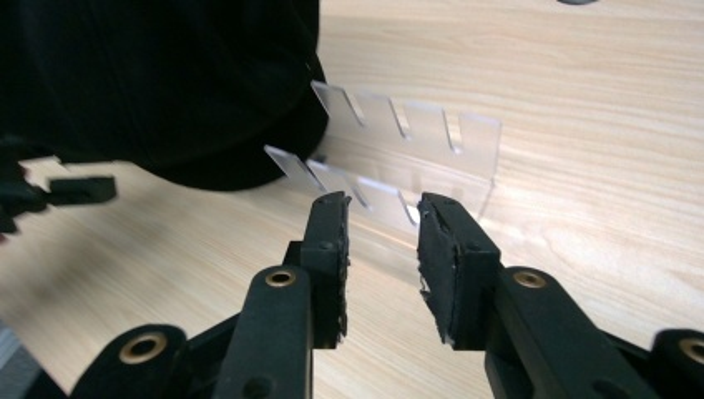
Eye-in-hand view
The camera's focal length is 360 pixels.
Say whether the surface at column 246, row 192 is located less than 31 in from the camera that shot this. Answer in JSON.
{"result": true}
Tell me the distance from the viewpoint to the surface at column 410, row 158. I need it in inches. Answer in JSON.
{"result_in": 12}
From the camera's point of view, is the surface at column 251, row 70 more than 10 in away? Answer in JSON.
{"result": false}
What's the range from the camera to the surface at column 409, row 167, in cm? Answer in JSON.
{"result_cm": 29}
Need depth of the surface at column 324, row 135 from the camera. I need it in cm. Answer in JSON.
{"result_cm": 33}
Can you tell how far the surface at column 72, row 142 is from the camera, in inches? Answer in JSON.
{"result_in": 8}
